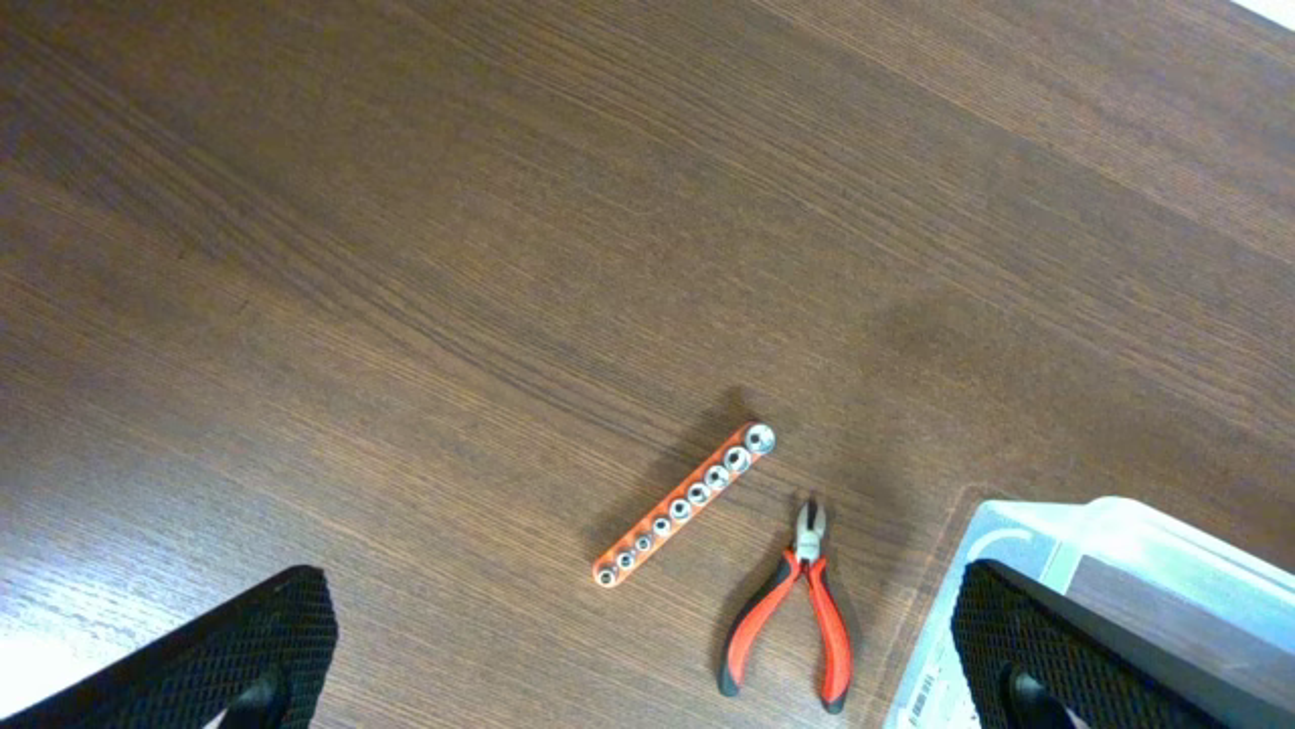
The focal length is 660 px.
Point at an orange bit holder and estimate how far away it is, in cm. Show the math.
Pixel: (614, 570)
Endpoints: (597, 584), (767, 428)
Apparent size = sqrt((767 - 597)**2 + (584 - 428)**2) = 231 px
Real size ~ 12.3 cm
Distance from the camera = focal length * real size / apparent size = 660 * 12.3 / 231 = 35.1 cm
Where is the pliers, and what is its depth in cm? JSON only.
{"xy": [802, 555], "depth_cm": 35.5}
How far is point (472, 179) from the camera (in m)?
0.372
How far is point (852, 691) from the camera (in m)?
0.359
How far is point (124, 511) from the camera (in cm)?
34.0
